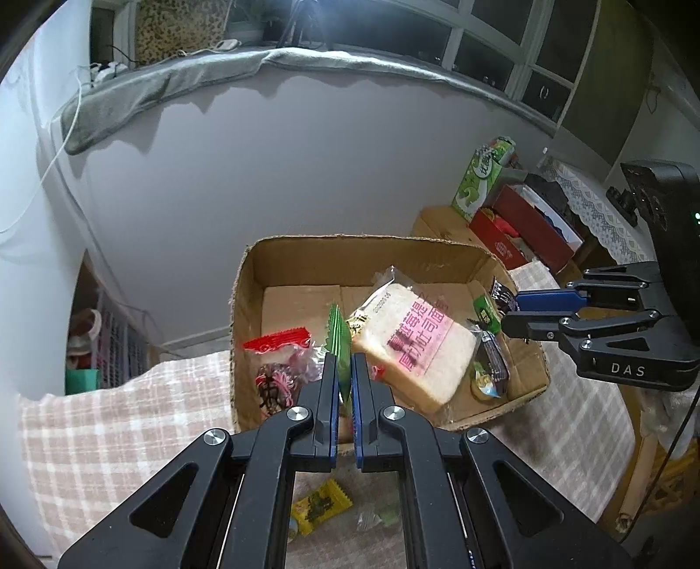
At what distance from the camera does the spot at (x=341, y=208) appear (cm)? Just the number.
69.2
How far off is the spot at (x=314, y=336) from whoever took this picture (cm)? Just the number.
23.8
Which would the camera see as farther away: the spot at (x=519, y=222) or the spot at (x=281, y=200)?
spot at (x=519, y=222)
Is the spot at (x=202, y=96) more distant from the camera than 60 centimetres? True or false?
False.
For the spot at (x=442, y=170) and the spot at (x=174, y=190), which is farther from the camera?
spot at (x=442, y=170)
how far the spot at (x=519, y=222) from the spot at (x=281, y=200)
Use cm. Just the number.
69.4
